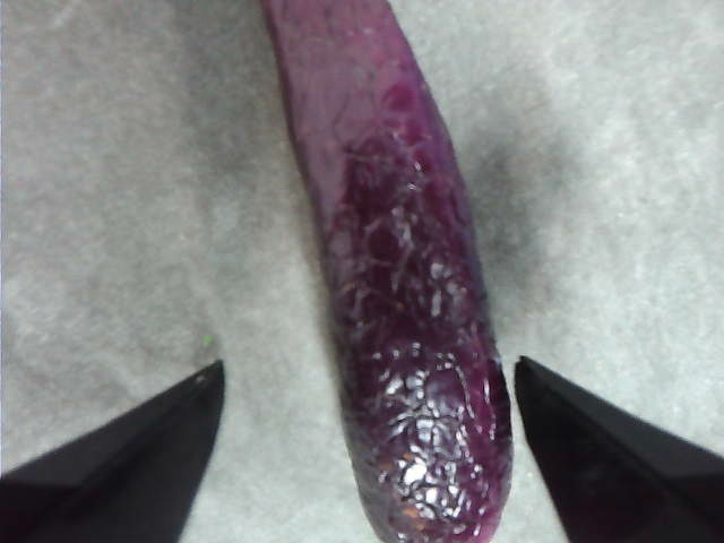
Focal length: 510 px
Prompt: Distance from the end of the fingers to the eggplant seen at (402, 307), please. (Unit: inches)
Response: 1.3 in

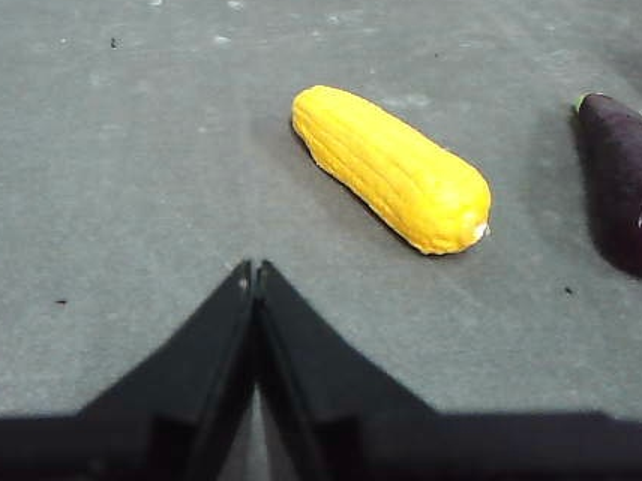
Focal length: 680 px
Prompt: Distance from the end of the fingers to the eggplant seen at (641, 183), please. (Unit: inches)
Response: 10.1 in

